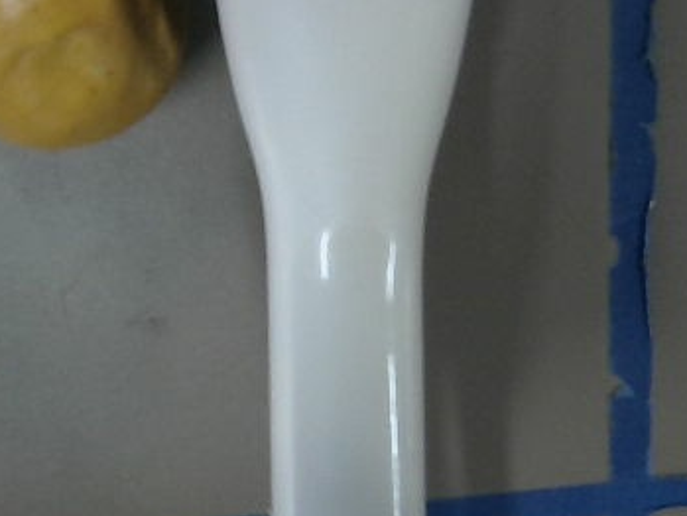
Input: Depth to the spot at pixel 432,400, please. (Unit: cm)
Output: roughly 21.4 cm
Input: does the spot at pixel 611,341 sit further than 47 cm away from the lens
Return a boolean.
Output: false
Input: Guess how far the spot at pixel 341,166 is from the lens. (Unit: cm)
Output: roughly 12.6 cm
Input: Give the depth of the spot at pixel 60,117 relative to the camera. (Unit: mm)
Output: roughly 150 mm
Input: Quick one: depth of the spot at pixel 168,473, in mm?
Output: roughly 214 mm
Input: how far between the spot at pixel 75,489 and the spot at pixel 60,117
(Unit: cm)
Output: roughly 10.3 cm
